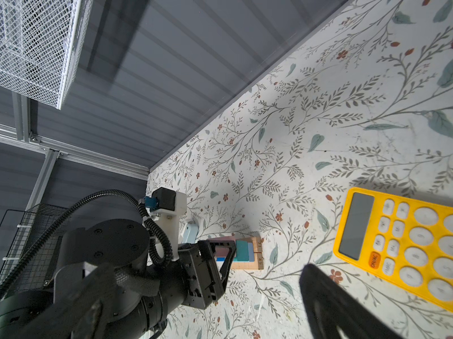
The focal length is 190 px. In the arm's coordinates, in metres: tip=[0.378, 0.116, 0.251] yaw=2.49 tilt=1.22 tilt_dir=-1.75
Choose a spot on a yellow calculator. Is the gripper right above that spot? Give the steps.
Yellow calculator: at (420, 244)
Going straight down, the gripper lands at: (360, 277)
Offset right in the picture ≈ 0.063 m
Offset up in the picture ≈ 0.026 m
Picture right, in the arm's axes = (cos(yaw), sin(yaw)) = (cos(2.49), sin(2.49)) = (-0.795, 0.606)
Picture up, in the arm's axes = (-sin(yaw), cos(yaw)) = (-0.606, -0.795)
Move = offset right × picture right + offset up × picture up = 0.063 × (-0.795, 0.606) + 0.026 × (-0.606, -0.795) = (-0.066, 0.018) m
Target = tip + move = (0.378, 0.116) + (-0.066, 0.018) = (0.312, 0.134) m
Distance to move = √((-0.066)² + 0.018²) = 0.068 m
Lined up (within 0.02 m)? 0.068 ≥ 0.02, so no
